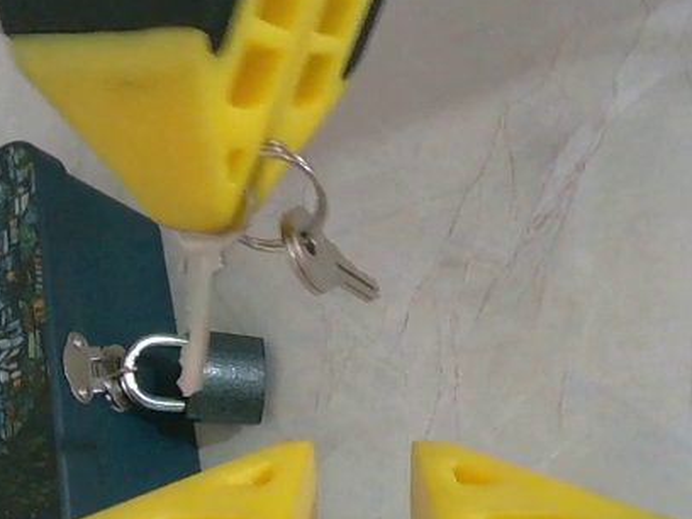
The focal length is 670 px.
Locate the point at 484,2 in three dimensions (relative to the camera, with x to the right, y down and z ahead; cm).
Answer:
(5.7, -10.6, 26.8)

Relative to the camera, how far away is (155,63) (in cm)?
8.6

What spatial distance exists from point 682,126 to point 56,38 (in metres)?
0.20

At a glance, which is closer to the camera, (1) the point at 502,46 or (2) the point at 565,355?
(2) the point at 565,355

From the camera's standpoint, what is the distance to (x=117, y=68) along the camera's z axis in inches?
3.50

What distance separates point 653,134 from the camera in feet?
0.74

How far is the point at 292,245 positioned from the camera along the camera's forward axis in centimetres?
11.5

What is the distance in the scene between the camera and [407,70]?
0.892 ft

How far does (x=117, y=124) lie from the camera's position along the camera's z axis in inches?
3.84

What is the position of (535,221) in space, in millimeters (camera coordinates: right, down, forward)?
(67, -14, 234)

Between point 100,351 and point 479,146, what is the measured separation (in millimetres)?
152

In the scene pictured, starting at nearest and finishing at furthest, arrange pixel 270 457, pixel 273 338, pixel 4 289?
pixel 270 457 → pixel 4 289 → pixel 273 338

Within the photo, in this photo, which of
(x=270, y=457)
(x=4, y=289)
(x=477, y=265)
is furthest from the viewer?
(x=477, y=265)

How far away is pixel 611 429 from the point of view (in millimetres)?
206

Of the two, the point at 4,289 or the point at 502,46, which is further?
the point at 502,46

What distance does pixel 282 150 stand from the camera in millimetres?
112

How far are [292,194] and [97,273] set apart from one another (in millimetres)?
82

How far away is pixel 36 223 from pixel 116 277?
3.9 centimetres

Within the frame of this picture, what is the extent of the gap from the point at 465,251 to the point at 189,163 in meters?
0.16

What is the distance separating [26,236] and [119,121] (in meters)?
0.14

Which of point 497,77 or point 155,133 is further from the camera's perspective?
point 497,77

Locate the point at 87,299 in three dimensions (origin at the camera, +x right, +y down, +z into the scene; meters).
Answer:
(-0.087, 0.013, 0.226)

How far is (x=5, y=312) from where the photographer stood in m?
0.21
